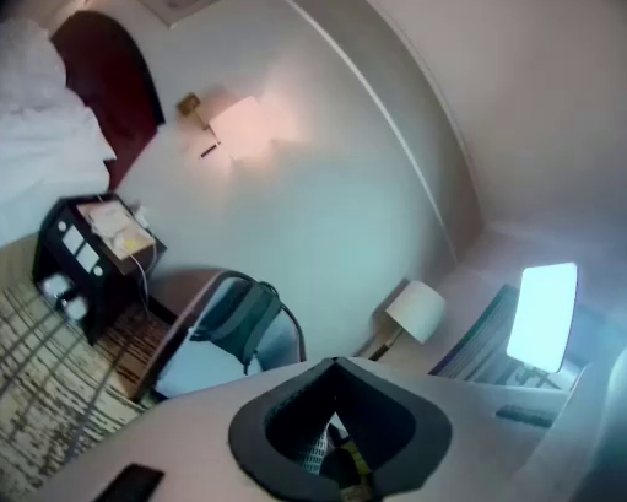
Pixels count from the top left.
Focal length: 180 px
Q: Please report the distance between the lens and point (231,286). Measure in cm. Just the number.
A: 106.5
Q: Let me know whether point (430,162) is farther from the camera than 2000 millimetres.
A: No
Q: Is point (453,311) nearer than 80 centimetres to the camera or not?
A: No
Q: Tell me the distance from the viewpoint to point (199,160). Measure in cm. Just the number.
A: 99.3
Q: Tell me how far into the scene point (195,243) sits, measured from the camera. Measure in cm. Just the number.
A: 110.7
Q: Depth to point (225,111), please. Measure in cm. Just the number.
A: 94.7
